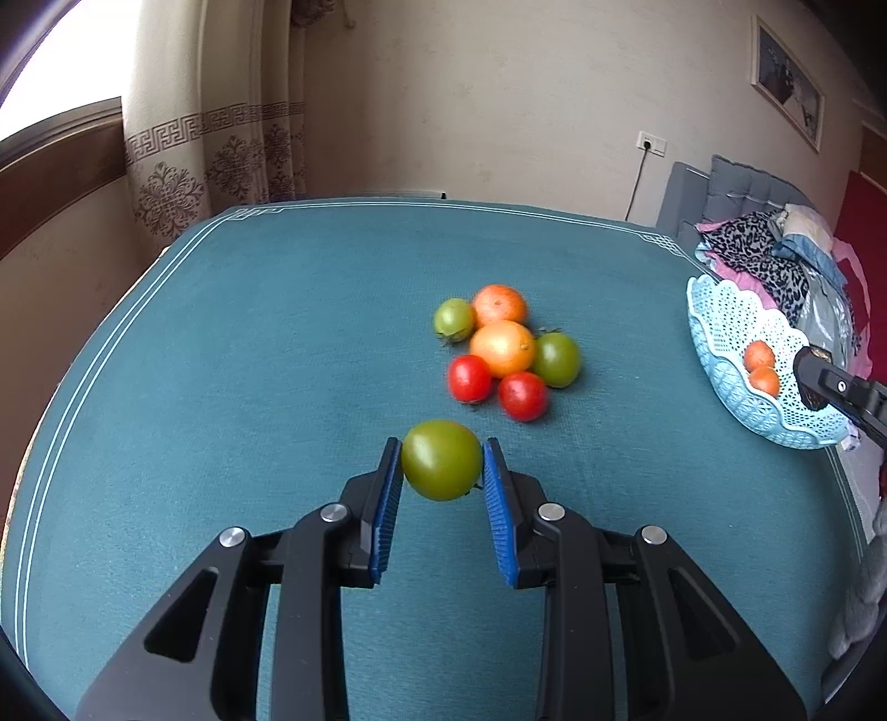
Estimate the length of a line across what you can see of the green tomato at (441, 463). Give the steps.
Actual size ≈ 2.9 cm
Opposite edges: (441, 420), (441, 501)
Apparent size = 501 − 420 = 81 px
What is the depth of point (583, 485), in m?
0.166
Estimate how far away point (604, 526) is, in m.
0.148
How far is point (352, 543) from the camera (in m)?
0.069
